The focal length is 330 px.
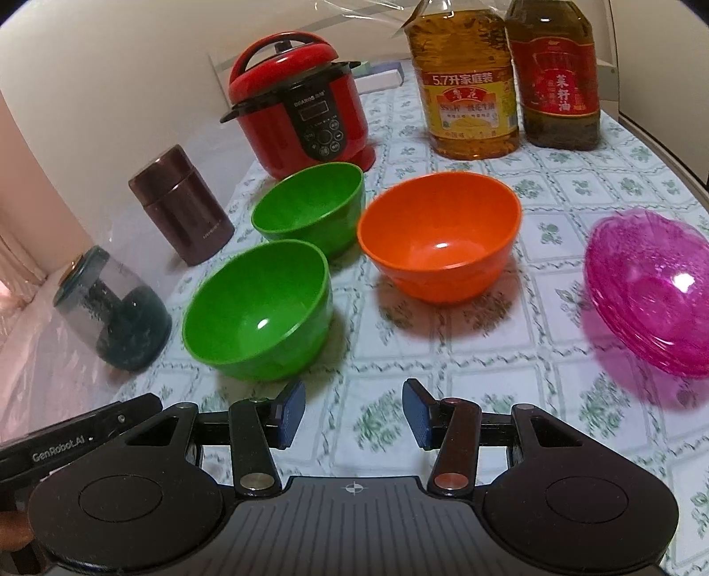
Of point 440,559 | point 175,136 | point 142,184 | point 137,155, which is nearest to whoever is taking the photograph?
point 440,559

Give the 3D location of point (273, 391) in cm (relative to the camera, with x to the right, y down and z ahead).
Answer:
(-7.4, 8.1, 29.8)

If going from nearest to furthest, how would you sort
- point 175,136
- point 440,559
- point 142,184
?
point 440,559, point 142,184, point 175,136

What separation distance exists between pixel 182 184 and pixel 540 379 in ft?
1.747

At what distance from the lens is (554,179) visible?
382 mm

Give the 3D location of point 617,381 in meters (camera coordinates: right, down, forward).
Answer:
(0.207, 0.059, 0.192)

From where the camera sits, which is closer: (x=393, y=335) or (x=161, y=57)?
(x=393, y=335)

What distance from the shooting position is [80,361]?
1.531 feet

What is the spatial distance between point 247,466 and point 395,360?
22.7cm

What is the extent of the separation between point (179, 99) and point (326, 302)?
167.8 centimetres

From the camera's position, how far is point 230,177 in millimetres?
750

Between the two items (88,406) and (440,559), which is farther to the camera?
(88,406)

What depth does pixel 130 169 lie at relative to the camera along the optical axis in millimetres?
1041

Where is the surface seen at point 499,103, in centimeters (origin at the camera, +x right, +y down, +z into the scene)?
(23.0, -31.8, 41.1)

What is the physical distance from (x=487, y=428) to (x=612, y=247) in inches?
10.74

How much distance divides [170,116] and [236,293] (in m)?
1.470

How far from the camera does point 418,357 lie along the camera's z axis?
275 mm

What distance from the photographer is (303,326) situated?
0.794 feet

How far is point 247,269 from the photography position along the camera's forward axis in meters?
0.341

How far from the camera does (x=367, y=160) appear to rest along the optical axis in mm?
554

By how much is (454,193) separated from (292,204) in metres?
0.229

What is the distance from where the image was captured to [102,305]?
0.319 metres
